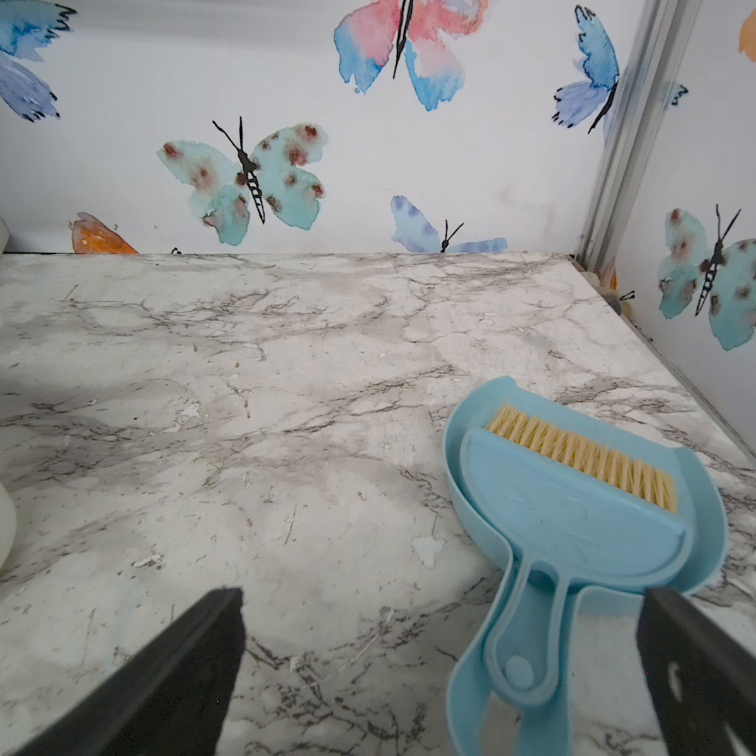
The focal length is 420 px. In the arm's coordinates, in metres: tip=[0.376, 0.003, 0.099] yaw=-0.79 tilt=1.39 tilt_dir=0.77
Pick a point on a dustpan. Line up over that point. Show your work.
Dustpan: at (472, 714)
Where the gripper would land: (412, 747)
Error right in the image ≈ 0.016 m
Error up in the image ≈ -0.001 m
Image right, in the arm's axes = (cos(yaw), sin(yaw)) = (cos(-0.79), sin(-0.79)) = (0.704, -0.710)
Image up, in the arm's axes = (-sin(yaw), cos(yaw)) = (0.710, 0.704)
Move = error right × image right + error up × image up = 0.016 × (0.704, -0.710) + (-0.001) × (0.710, 0.704) = (0.011, -0.012) m
New position = tip + move = (0.376, 0.003) + (0.011, -0.012) = (0.387, -0.009) m
Length of the move = √(0.011² + (-0.012)²) = 0.016 m
Lined up to begin with (within 0.02 m)? 0.016 < 0.02, so yes
